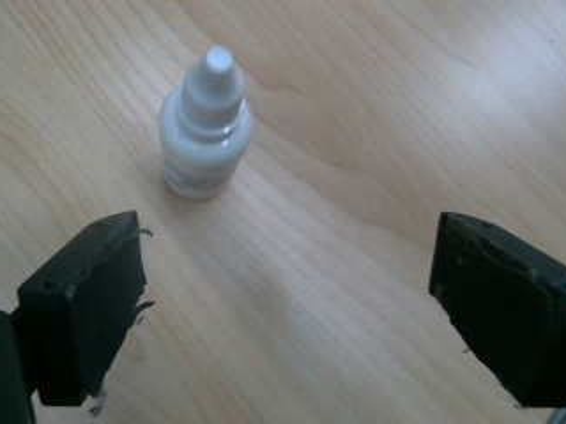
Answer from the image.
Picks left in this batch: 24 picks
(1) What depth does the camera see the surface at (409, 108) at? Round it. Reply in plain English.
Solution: The camera is separated from the surface at (409, 108) by 20 centimetres.
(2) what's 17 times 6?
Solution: 102
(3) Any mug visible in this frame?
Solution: No, no mug.
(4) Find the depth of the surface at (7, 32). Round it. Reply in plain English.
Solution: Seen from the camera, the surface at (7, 32) lies at a depth of 16 centimetres.
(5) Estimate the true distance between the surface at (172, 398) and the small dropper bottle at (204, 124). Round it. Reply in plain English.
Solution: The estimated distance from the small dropper bottle at (204, 124) to the surface at (172, 398) is 10 centimetres.
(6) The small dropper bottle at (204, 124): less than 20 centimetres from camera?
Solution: yes
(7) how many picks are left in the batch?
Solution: 24 picks
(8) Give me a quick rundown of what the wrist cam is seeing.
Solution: The camera looks down at a light wood-grain surface with a small pale plastic bottle on it. Two dark, worn gripper fingers come in from the left and right edges. There is nothing between the fingers.
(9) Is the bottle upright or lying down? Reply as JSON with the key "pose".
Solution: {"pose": "upright"}
